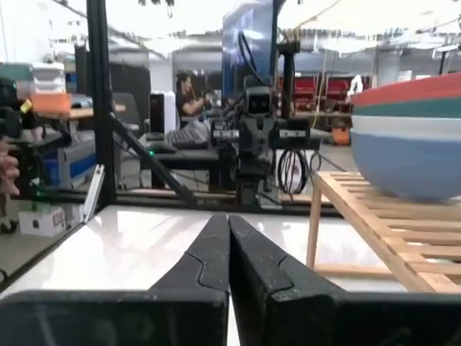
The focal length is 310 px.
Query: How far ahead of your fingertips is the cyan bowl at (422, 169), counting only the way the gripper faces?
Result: 206 mm more.
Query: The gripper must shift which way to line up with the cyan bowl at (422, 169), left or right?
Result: Confirmed: right.
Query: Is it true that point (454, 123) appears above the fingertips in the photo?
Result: Yes.
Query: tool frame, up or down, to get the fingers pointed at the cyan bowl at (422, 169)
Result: You'd move down.
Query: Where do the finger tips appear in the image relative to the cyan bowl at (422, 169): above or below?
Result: In the image, the finger tips are below the cyan bowl at (422, 169).
